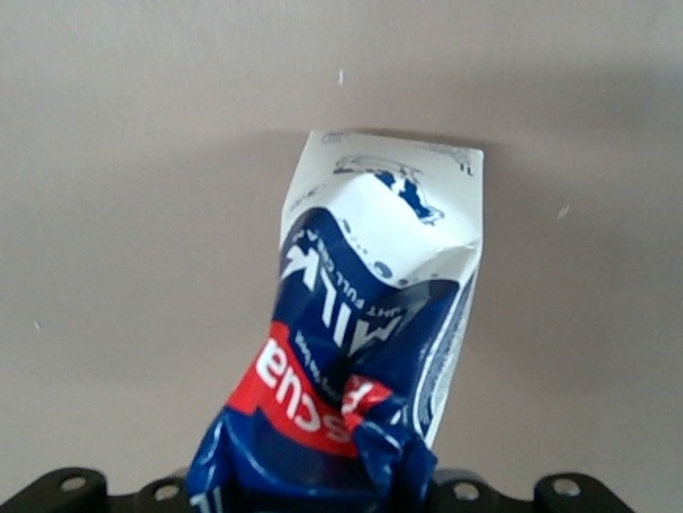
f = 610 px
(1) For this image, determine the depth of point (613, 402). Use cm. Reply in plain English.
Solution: In this image, the depth of point (613, 402) is roughly 33.8cm.
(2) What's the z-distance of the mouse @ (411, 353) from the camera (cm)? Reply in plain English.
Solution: I can't find the mouse in this picture.
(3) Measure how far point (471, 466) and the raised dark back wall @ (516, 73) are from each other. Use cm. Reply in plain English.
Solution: I don't see any raised dark back wall in this image.
